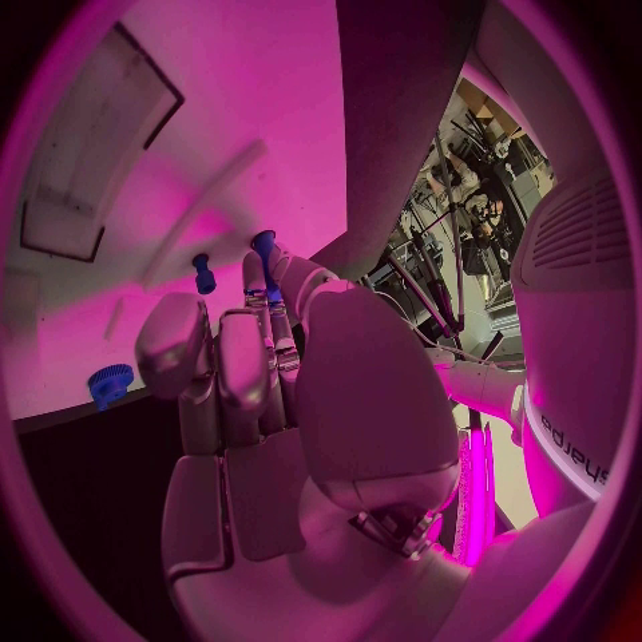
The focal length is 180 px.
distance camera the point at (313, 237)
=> ~19.6 cm.
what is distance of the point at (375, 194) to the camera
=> ~19.1 cm.
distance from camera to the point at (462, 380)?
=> ~35.3 cm.
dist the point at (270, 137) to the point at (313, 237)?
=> ~12.4 cm.
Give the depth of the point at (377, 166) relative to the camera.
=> ~14.7 cm.
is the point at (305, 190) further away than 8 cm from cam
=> Yes.
